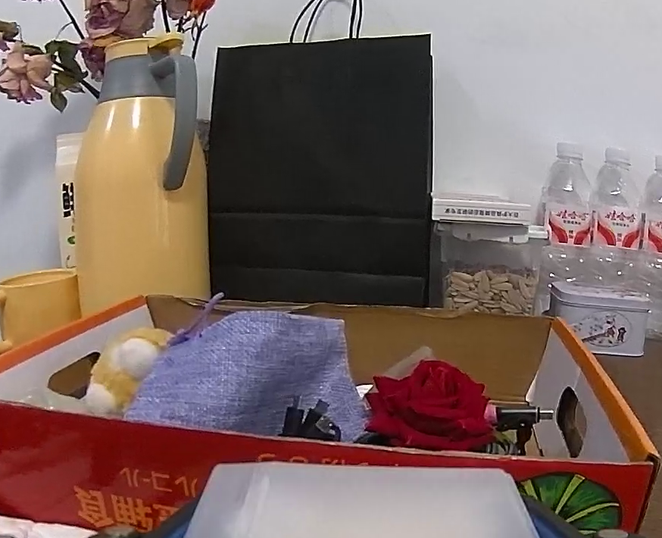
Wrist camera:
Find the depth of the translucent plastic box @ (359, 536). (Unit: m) It's about 0.097 m away.
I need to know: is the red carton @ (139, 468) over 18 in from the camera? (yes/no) No.
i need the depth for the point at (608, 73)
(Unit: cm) Close to 61.7 cm.
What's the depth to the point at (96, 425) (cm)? It's about 20.6 cm away.
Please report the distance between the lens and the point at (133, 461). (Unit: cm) Its depth is about 20.6 cm.
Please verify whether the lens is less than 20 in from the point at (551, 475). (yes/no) Yes.
